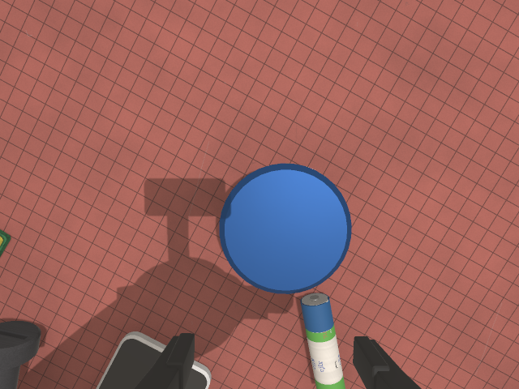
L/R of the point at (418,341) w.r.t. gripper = right
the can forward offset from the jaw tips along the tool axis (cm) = 6.6
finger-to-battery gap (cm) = 10.0
